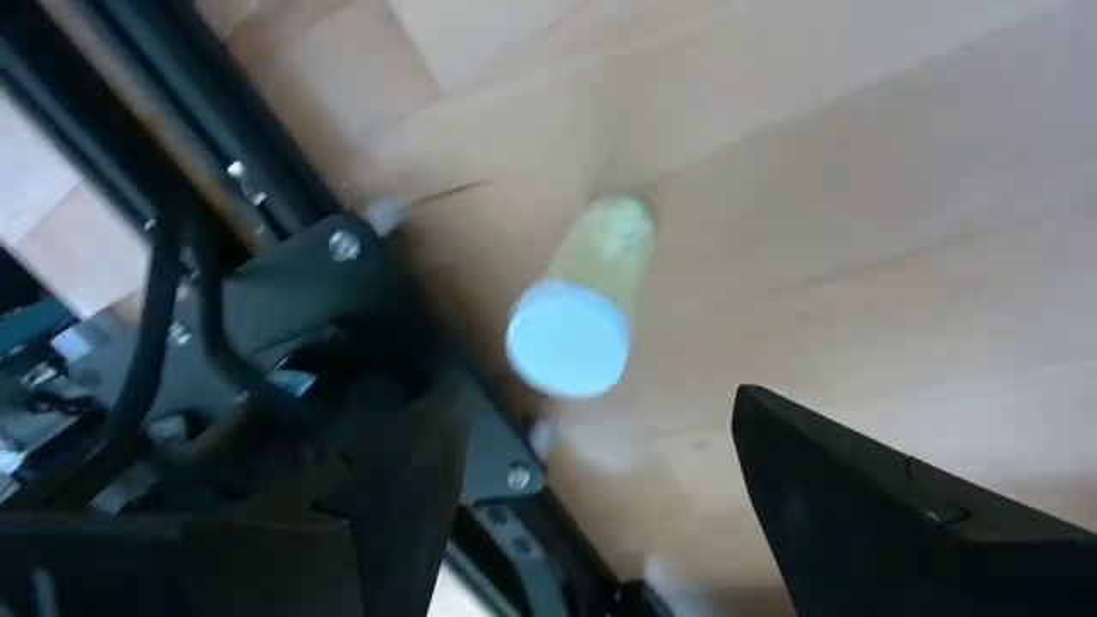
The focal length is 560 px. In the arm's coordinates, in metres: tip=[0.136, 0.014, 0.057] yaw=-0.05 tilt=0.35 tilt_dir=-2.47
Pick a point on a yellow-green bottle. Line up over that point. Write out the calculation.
Yellow-green bottle: at (583, 300)
Going straight down, the gripper lands at: (618, 363)
Gap right in the picture: about -0.009 m
Gap up in the picture: about 0.013 m
Picture right, in the arm's axes = (cos(yaw), sin(yaw)) = (cos(-0.05), sin(-0.05)) = (0.999, -0.050)
Picture up, in the arm's axes = (-sin(yaw), cos(yaw)) = (0.050, 0.999)
Move = gap right * picture right + gap up * picture up = -0.009 * (0.999, -0.050) + 0.013 * (0.050, 0.999) = (-0.008, 0.013) m
New position = tip + move = (0.136, 0.014) + (-0.008, 0.013) = (0.128, 0.027) m
Length of the move = sqrt((-0.008)^2 + 0.013^2) = 0.015 m
Lined up to begin with (within 0.02 m)? 0.015 < 0.02, so yes
